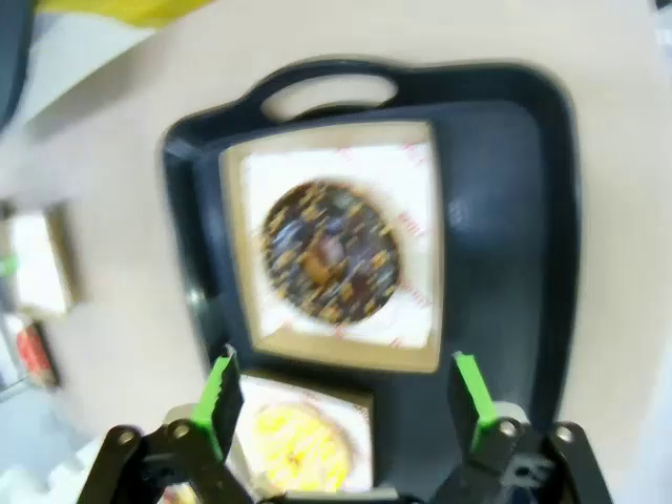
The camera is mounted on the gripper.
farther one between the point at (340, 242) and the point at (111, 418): The point at (111, 418)
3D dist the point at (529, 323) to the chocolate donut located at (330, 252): 13.6 centimetres
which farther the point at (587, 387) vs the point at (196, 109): The point at (196, 109)
